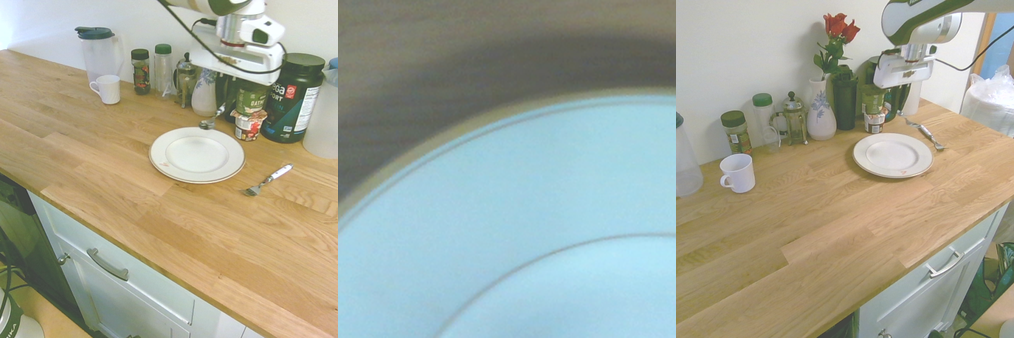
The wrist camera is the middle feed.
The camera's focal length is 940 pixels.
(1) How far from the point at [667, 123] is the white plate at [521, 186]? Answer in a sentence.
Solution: Going straight from the white plate at [521, 186] to the point at [667, 123] covers 45 mm.
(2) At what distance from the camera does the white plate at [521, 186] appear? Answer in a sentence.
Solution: The camera sees the white plate at [521, 186] at a depth of 272 mm.
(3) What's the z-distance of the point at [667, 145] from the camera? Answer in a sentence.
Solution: The z-distance from the camera to the point at [667, 145] is 264 mm.
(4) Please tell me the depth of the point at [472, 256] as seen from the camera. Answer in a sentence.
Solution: Seen from the camera, the point at [472, 256] lies at a depth of 277 mm.
